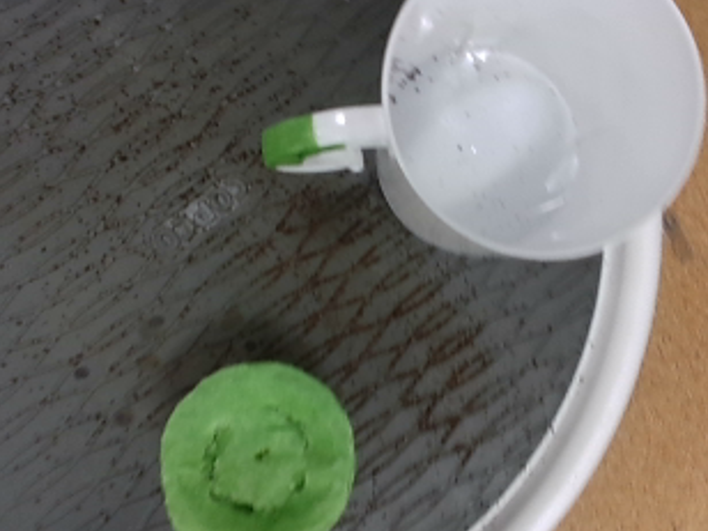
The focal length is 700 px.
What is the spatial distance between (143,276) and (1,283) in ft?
0.14

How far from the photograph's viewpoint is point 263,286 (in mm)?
231

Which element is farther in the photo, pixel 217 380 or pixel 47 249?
pixel 47 249

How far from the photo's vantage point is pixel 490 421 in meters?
0.23

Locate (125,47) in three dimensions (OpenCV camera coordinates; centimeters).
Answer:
(-7.4, -7.0, 23.0)

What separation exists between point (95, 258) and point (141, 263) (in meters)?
0.01

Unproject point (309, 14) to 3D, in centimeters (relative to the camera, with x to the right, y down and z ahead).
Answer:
(-1.5, -8.3, 23.5)

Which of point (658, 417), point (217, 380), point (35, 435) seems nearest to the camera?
point (217, 380)

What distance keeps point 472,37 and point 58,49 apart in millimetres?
131

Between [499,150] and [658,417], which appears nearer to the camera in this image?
[499,150]

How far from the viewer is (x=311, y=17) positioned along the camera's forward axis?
0.23 m

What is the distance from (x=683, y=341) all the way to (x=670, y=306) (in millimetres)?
22

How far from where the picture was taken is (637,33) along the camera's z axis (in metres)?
0.17

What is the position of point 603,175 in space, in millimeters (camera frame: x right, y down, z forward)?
(70, -25, 199)

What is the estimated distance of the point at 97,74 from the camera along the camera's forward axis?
0.23 m

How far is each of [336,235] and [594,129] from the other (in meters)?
0.09

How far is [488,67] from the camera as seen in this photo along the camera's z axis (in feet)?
0.74

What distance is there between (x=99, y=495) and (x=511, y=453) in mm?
133

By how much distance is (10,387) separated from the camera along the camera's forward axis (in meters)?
0.22

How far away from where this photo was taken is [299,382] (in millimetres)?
191

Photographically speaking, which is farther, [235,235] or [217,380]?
[235,235]

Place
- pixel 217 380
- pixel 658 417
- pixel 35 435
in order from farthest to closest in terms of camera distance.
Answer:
pixel 658 417 > pixel 35 435 > pixel 217 380

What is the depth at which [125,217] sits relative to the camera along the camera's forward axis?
0.23m
